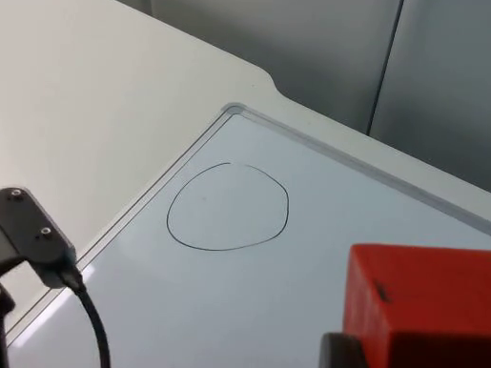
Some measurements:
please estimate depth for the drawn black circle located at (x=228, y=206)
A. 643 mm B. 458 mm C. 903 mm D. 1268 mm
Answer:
A.
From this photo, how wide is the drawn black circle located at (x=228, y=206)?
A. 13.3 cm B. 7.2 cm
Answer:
A.
